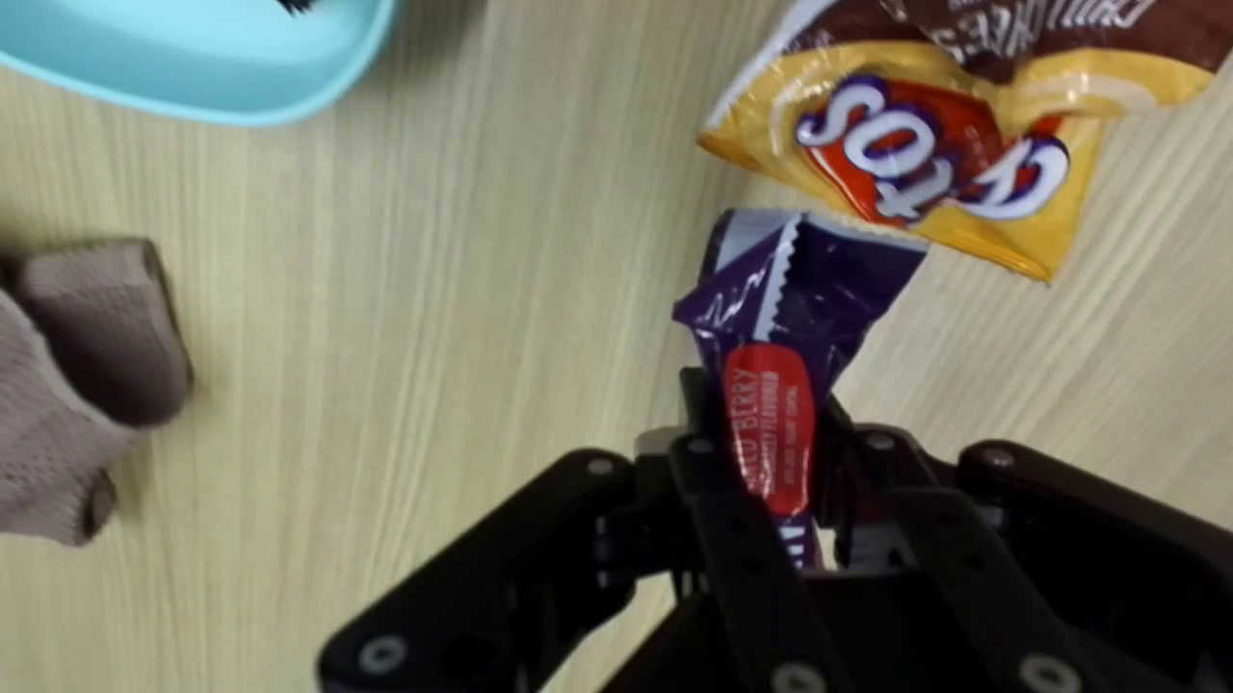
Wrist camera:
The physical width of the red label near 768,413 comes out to 1.8 cm.
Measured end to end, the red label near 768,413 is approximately 3.5 cm.
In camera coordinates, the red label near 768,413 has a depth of 13.9 cm.
